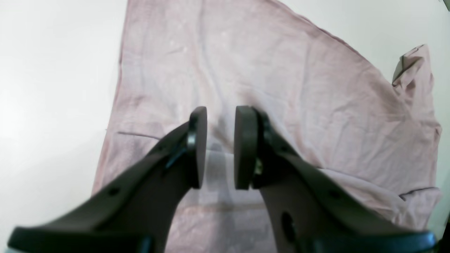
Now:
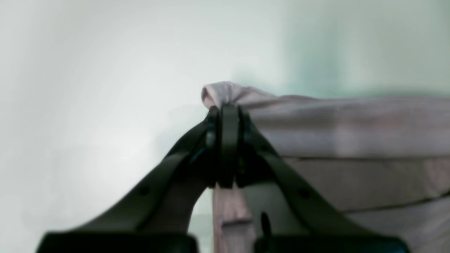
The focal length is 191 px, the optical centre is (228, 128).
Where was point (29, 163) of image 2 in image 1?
out of view
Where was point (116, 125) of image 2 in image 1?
out of view
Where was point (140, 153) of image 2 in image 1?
[31, 29]
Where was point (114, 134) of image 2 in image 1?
out of view
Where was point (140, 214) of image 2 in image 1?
on the gripper
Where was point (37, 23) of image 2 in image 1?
out of view
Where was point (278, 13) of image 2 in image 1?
out of view
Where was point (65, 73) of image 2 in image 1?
out of view
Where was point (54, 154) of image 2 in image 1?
out of view
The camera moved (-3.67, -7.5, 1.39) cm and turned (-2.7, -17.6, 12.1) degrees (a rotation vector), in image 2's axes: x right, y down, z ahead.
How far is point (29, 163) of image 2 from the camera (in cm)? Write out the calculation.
In image 1: out of view, so can't triangulate
Depth: about 15.3 cm
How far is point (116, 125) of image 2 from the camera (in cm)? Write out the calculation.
In image 1: out of view, so can't triangulate
Depth: about 16.0 cm
